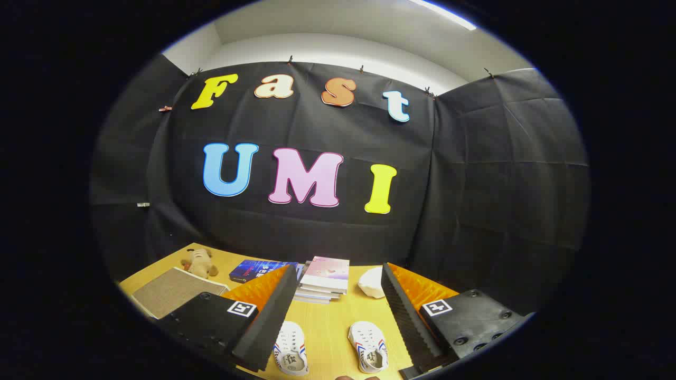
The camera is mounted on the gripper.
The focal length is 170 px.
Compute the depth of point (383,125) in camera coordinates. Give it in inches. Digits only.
37.8
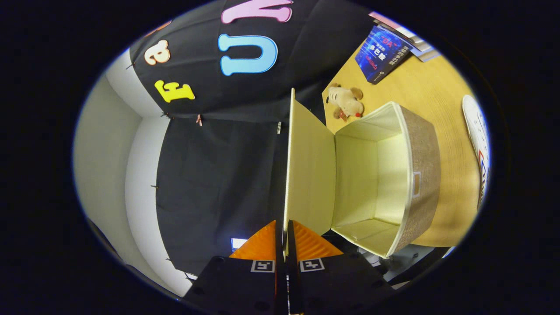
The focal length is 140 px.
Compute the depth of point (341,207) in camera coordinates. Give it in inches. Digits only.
12.3
